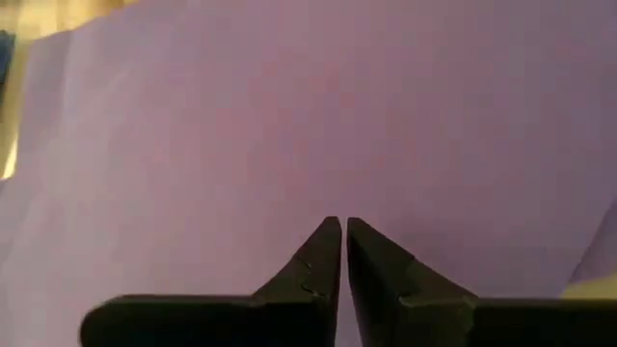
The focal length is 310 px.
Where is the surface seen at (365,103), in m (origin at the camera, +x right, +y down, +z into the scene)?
(0.026, -0.035, 0.148)

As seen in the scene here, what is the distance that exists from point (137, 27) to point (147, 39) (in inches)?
0.69

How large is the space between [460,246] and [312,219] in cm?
5.7

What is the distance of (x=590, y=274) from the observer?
10.5 centimetres

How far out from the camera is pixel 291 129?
0.496 ft

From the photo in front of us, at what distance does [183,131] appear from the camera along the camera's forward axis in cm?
16.5

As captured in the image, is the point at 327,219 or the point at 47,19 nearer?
the point at 327,219

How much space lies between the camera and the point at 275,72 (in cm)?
16.8

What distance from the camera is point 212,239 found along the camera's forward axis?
137mm

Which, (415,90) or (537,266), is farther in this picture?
(415,90)

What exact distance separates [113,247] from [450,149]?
0.523ft

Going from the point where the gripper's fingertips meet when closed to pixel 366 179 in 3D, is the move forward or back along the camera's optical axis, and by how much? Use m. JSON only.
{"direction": "forward", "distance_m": 0.024}

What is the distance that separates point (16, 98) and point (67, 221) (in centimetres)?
11.4

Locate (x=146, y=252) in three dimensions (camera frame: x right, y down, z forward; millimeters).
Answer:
(-75, 35, 141)

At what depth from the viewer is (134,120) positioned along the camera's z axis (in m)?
0.176

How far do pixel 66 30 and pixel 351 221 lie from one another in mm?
259

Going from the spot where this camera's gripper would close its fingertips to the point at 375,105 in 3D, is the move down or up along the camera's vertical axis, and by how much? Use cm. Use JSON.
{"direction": "up", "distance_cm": 5.2}

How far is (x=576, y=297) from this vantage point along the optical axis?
10.3 centimetres

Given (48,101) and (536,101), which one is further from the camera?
(48,101)

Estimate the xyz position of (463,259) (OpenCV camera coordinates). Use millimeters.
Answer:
(56, 31, 114)

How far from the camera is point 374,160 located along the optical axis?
0.136 m

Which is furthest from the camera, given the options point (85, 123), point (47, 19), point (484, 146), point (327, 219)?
point (47, 19)

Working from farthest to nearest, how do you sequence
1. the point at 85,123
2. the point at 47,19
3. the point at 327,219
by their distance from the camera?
the point at 47,19, the point at 85,123, the point at 327,219

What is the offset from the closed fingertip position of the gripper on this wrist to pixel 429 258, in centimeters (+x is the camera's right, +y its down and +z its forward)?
(3.4, 1.2, 0.6)

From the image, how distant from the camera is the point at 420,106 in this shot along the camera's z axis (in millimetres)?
142

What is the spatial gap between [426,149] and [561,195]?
0.168 ft

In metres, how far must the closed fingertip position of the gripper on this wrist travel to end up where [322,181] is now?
0.033
